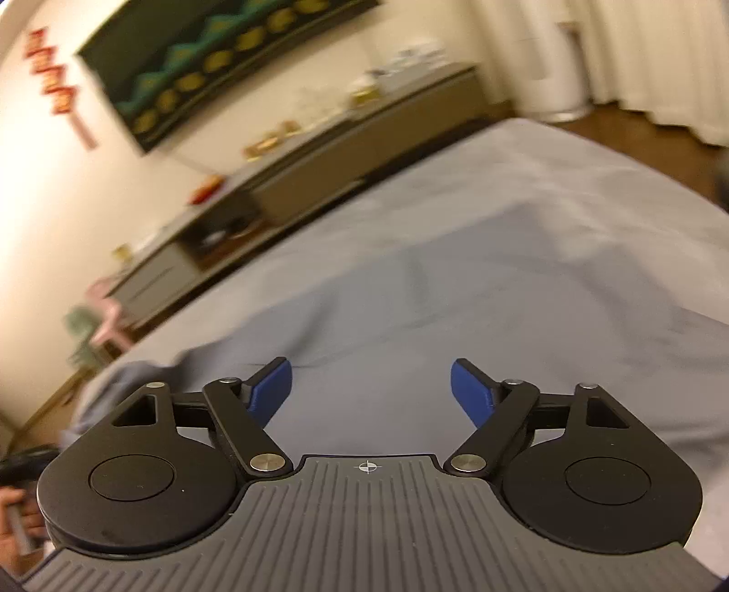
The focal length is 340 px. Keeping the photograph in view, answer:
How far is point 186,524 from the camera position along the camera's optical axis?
4.0 centimetres

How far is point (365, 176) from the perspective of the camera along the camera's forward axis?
1425 millimetres

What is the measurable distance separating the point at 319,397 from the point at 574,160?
16.42 inches

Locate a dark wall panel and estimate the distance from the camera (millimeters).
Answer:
(219,64), 1209 millimeters

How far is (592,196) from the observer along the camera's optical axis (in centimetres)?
30.7

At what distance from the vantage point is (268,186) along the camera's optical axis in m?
1.362

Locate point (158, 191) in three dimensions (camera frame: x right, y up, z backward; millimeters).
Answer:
(-1194, 581, -1577)

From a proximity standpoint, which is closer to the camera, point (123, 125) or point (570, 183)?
point (570, 183)

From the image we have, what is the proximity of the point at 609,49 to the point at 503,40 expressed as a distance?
51.0 centimetres

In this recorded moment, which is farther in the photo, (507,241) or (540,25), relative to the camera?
(540,25)

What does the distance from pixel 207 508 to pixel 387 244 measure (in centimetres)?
39.6

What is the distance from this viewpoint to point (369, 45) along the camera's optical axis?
1.347 meters

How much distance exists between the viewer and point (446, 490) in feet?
0.174

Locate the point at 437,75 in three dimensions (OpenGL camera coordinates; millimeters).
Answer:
(298, 1000, -1299)

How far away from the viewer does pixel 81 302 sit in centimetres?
183.0

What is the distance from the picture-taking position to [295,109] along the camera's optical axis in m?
1.484

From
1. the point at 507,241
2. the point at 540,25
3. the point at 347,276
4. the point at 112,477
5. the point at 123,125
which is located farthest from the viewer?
the point at 123,125

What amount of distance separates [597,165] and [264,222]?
145.3cm

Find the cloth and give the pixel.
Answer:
(132, 378)
